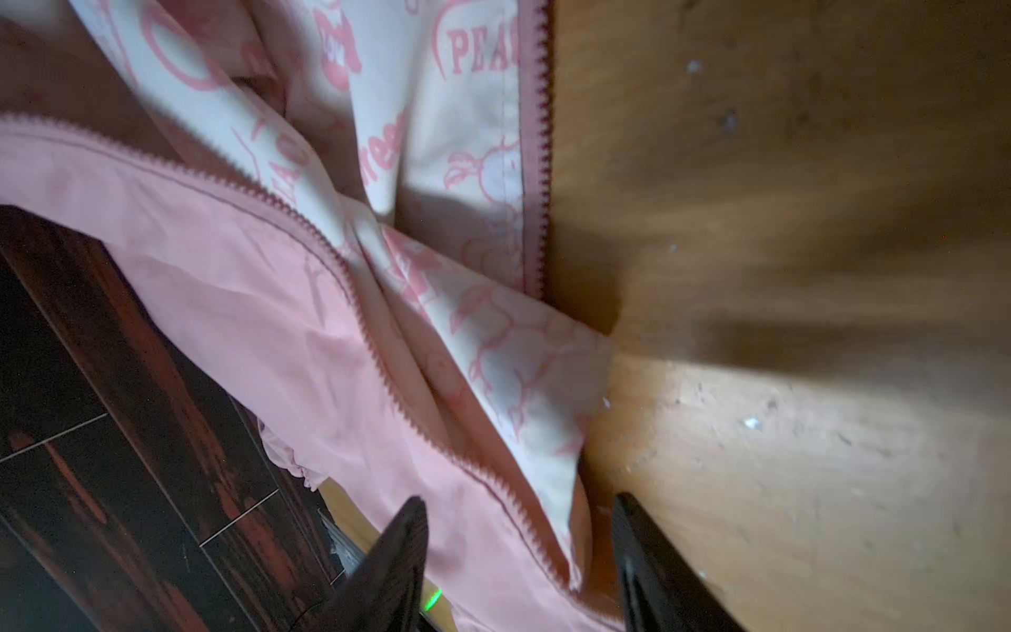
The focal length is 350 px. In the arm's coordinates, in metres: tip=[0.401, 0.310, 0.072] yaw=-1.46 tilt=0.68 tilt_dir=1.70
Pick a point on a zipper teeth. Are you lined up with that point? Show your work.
Zipper teeth: at (250, 189)
Going straight down, the gripper lands at: (604, 398)
Error right in the image ≈ -0.135 m
Error up in the image ≈ 0.064 m
Image right, in the arm's axes = (cos(yaw), sin(yaw)) = (cos(-1.46), sin(-1.46)) = (0.111, -0.994)
Image up, in the arm's axes = (-sin(yaw), cos(yaw)) = (0.994, 0.111)
Move = error right × image right + error up × image up = -0.135 × (0.111, -0.994) + 0.064 × (0.994, 0.111) = (0.049, 0.141) m
Goal = tip + move = (0.401, 0.310) + (0.049, 0.141) = (0.450, 0.451) m
Length of the move = √(0.049² + 0.141²) = 0.149 m
Lined up (within 0.02 m)? 0.149 ≥ 0.02, so no
